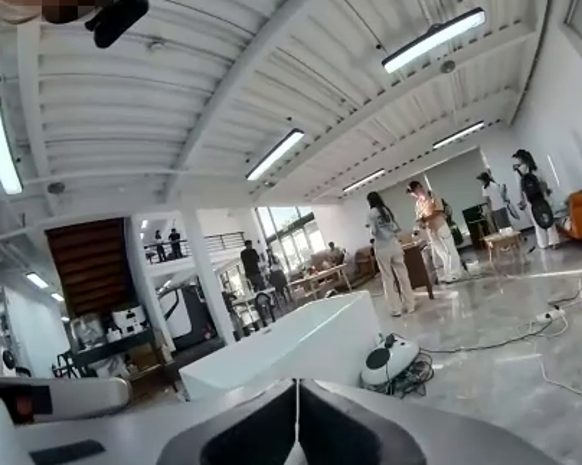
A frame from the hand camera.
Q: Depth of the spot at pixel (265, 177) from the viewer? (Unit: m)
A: Looks like 4.293 meters.
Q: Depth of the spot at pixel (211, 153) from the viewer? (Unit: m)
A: Looks like 3.009 meters.
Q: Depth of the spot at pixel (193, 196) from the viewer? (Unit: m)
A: Looks like 3.824 meters.
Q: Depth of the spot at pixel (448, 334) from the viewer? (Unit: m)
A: Looks like 1.431 meters.
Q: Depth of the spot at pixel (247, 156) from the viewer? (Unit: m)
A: Looks like 3.397 meters.
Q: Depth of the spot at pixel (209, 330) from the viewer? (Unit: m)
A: Looks like 3.435 meters.
